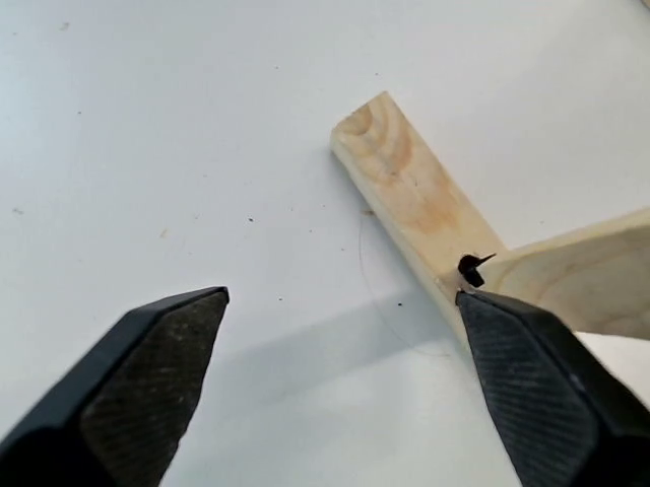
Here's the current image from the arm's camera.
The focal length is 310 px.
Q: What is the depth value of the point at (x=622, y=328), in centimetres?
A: Roughly 8.8cm
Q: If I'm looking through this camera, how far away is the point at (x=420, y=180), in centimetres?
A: Roughly 15.1cm
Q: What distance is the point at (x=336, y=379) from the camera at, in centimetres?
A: Roughly 14.0cm
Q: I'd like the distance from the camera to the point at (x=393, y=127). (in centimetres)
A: Roughly 15.6cm
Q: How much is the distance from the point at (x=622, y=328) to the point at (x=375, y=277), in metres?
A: Roughly 0.091m
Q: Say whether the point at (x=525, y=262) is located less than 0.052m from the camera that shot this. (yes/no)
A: No
